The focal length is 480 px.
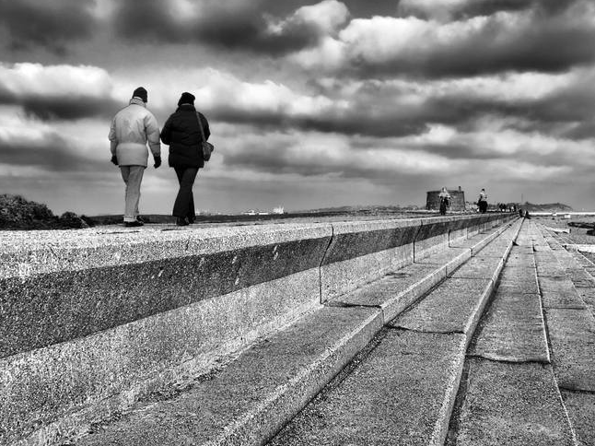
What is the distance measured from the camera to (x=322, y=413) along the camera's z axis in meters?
2.25

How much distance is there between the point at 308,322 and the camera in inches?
135

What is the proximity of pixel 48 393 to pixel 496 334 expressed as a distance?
3.44m

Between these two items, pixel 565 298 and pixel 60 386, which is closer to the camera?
pixel 60 386

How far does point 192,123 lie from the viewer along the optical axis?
725 cm

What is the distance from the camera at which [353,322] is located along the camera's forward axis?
338cm

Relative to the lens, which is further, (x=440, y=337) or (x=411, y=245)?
(x=411, y=245)

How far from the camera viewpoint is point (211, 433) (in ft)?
5.79

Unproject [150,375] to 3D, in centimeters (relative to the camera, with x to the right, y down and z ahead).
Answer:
(-65, 67, 214)

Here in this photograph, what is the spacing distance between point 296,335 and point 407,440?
123 centimetres

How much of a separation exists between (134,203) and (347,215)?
1559cm

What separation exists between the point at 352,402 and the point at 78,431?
1.22m

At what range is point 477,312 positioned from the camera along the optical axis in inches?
170

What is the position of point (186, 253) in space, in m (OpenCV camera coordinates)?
(-0.51, 0.14, 2.26)

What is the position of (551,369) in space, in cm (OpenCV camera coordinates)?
(165, 95, 306)

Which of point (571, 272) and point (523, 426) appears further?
point (571, 272)

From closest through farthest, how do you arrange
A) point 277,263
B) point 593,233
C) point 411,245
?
point 277,263 → point 411,245 → point 593,233

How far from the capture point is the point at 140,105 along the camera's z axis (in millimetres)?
7050

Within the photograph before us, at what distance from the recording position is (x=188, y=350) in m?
2.37

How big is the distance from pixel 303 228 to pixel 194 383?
154 cm

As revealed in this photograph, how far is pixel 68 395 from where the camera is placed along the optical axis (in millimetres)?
1755

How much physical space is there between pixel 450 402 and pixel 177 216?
5696 millimetres

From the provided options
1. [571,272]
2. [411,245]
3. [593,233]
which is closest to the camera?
[411,245]
